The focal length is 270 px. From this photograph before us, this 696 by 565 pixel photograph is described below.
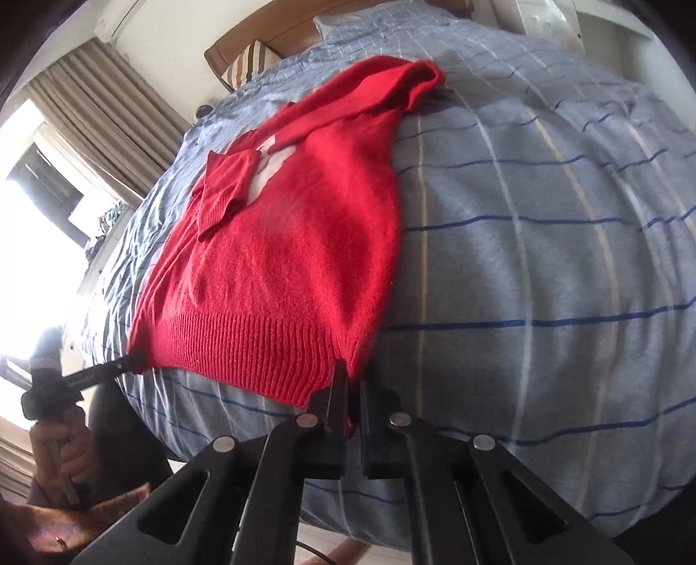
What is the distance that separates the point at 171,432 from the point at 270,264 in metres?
0.213

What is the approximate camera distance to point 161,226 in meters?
0.430

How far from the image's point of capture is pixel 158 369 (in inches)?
8.88

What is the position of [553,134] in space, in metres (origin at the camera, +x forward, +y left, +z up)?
(0.117, -0.137, 0.111)

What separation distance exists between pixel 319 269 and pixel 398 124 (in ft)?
0.485

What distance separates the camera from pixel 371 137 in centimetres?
17.6

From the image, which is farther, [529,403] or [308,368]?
[308,368]

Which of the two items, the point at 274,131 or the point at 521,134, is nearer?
the point at 521,134

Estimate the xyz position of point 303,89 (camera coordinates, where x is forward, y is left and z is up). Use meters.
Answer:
(0.452, 0.105, 0.462)

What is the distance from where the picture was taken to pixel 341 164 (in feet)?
0.566

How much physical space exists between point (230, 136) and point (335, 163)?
1.866ft

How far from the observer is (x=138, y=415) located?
0.252 metres

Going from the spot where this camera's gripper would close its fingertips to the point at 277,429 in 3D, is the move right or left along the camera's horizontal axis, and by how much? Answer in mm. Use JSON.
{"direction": "left", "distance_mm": 23}

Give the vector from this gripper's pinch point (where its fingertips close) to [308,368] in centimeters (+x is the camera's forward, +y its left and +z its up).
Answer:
(0.4, 2.3, 0.1)

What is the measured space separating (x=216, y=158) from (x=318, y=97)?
7.56 inches

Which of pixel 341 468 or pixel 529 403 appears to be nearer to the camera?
pixel 341 468

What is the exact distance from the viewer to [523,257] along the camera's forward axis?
102 mm

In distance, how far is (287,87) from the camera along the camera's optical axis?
64.2 cm

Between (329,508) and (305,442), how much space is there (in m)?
0.105

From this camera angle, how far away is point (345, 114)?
0.224 metres

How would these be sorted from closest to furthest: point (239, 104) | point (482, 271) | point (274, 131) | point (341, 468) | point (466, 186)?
1. point (341, 468)
2. point (482, 271)
3. point (466, 186)
4. point (274, 131)
5. point (239, 104)

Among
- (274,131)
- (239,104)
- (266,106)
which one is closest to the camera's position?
(274,131)

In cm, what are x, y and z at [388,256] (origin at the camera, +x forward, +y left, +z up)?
(12.7, -1.8, 2.0)

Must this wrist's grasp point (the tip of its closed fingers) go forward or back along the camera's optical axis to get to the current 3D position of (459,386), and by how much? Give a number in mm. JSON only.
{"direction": "back", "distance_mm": 26}

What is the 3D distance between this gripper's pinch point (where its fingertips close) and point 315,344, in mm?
24

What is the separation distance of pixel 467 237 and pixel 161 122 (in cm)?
268.3

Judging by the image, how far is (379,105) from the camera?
201mm
